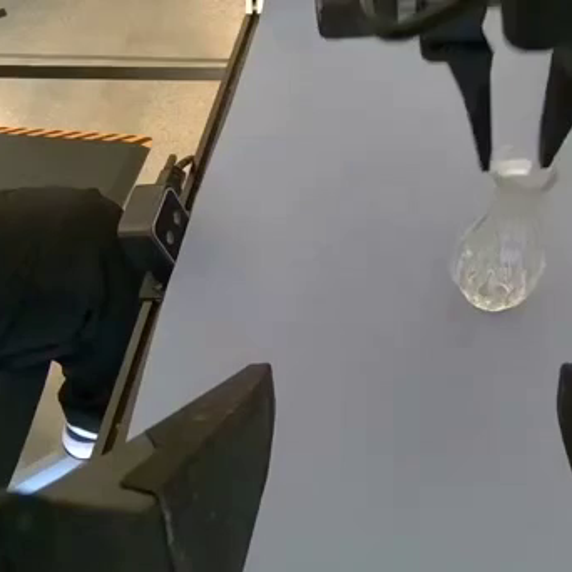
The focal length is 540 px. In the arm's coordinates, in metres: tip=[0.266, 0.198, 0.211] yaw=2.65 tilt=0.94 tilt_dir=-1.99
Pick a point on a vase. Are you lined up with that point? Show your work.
Vase: at (504, 266)
Going straight down, the gripper lands at: (422, 550)
Gap right in the picture ≈ 0.063 m
Gap up in the picture ≈ 0.166 m
Picture right, in the arm's axes = (cos(yaw), sin(yaw)) = (cos(2.65), sin(2.65)) = (-0.882, 0.472)
Picture up, in the arm's axes = (-sin(yaw), cos(yaw)) = (-0.472, -0.882)
Move = gap right × picture right + gap up × picture up = 0.063 × (-0.882, 0.472) + 0.166 × (-0.472, -0.882) = (-0.134, -0.117) m
Goal = tip + move = (0.266, 0.198) + (-0.134, -0.117) = (0.132, 0.081) m
Length of the move = √((-0.134)² + (-0.117)²) = 0.178 m
Lined up (within 0.02 m)? 0.178 ≥ 0.02, so no
